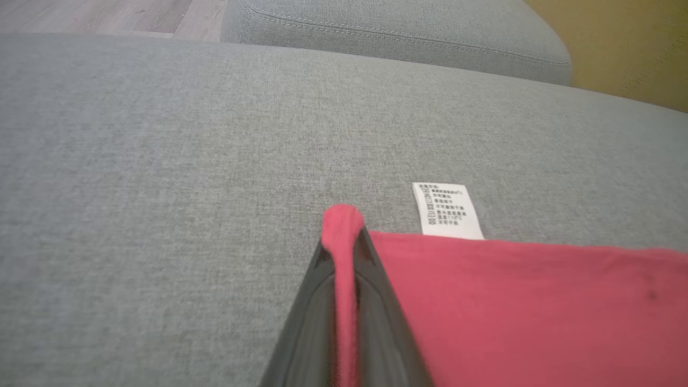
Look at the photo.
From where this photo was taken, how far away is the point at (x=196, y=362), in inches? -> It's roughly 2.8 inches from the lens.
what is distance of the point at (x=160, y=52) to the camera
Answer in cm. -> About 16.2 centimetres from the camera.
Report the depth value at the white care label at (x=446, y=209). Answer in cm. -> The white care label at (x=446, y=209) sits about 11.4 centimetres away.
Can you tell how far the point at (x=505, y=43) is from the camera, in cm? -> 36.2 centimetres.
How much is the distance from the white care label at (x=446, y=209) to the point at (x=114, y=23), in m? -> Close to 1.216 metres.
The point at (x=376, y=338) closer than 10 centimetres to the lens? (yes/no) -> Yes
